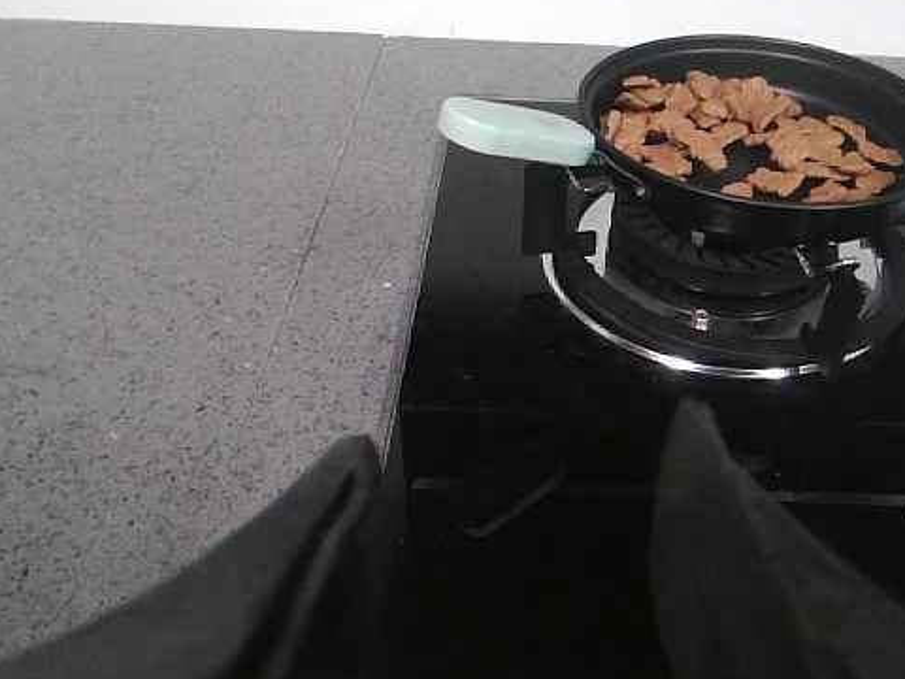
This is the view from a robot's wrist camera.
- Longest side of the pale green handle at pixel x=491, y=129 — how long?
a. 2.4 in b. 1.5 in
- a
